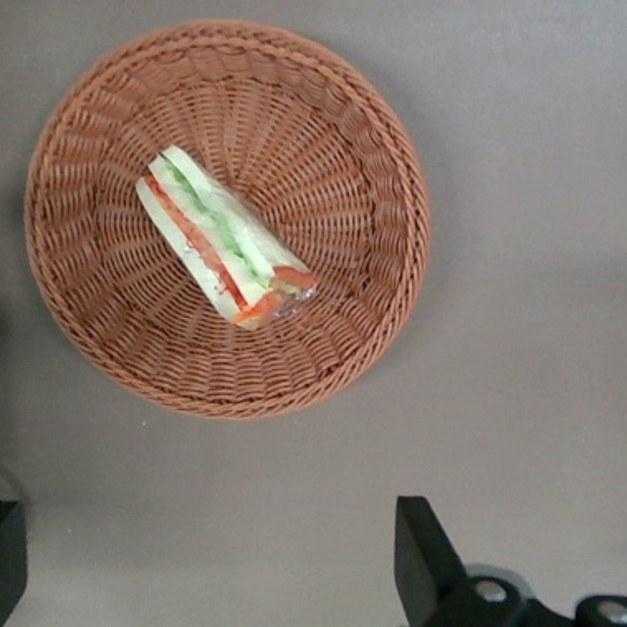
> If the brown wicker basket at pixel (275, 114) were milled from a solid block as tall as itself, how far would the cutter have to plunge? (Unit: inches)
1.7 in
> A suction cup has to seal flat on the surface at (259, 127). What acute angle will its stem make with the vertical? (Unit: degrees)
2°
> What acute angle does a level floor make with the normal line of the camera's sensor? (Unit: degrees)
71°
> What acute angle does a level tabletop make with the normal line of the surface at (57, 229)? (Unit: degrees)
24°
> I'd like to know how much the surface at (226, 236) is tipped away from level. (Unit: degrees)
43°
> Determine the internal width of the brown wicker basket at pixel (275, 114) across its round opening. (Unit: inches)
10.9 in
